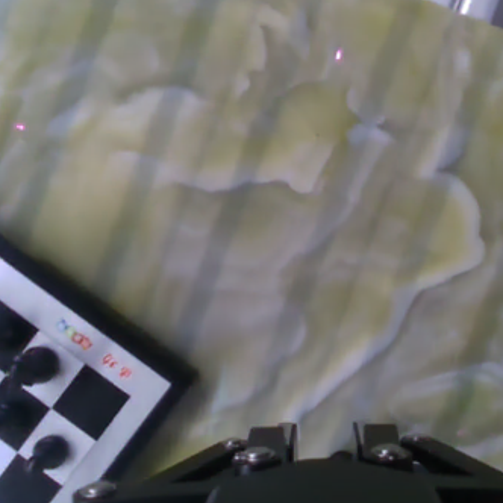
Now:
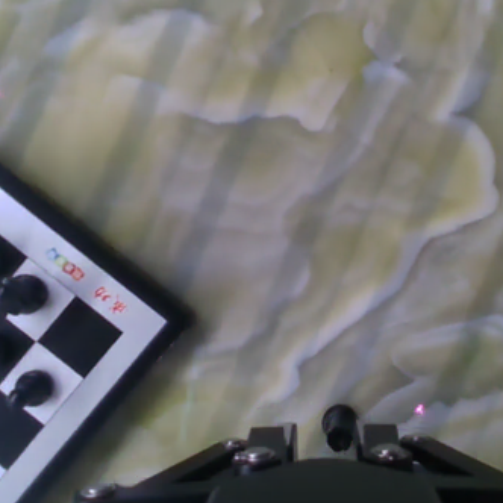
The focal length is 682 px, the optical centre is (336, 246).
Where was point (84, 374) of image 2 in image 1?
[96, 437]
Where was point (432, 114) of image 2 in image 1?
[416, 171]
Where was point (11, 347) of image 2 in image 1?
[28, 415]
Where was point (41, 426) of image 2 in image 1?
[59, 487]
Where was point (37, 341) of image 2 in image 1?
[51, 408]
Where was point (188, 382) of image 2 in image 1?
[194, 439]
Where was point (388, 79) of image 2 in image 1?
[372, 140]
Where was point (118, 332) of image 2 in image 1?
[126, 396]
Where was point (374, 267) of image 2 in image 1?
[368, 321]
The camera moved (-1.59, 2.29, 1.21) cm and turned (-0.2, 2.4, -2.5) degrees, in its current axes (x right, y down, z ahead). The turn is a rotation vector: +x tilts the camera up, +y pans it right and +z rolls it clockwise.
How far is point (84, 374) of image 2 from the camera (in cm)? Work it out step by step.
In image 1: (96, 437)
Lens distortion: small
Corrected for the turn = (96, 437) rotated by (0.2, -2.4, 2.5) degrees = (55, 426)
Shift in y = 426 - 374 = 52 px
Pixels from centre = 426 - 246 = 180 px
Depth = (focal length × move down - pixels from centre × move ahead) / shift = (682 × 2.29 - 180 × 1.21) / 52 = (1561.78 - 217.8) / 52 = 1343.98 / 52 = 25.8 cm
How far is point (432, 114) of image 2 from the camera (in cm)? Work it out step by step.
In image 1: (416, 171)
Lens distortion: small
Corrected for the turn = (416, 171) rotated by (0.2, -2.4, 2.5) degrees = (390, 172)
Shift in y = 172 - 114 = 58 px
Pixels from centre = 172 - 246 = -74 px
Depth = (focal length × move down - pixels from centre × move ahead) / shift = (682 × 2.29 - (-74) × 1.21) / 58 = (1561.78 - (-89.54)) / 58 = 1651.32 / 58 = 28.5 cm
